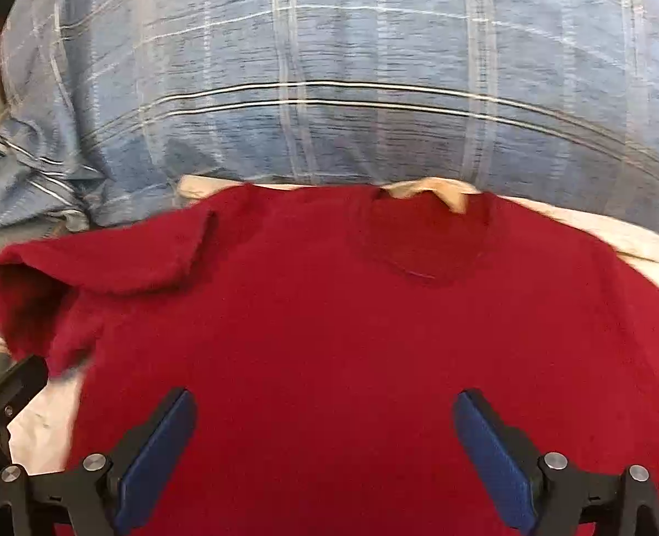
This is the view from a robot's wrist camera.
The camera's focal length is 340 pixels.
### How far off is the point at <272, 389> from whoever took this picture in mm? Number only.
144

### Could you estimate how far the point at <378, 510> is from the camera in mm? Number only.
104

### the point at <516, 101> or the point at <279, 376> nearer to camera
point at <279, 376>

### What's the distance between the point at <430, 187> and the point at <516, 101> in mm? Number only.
99

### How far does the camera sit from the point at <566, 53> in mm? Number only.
171

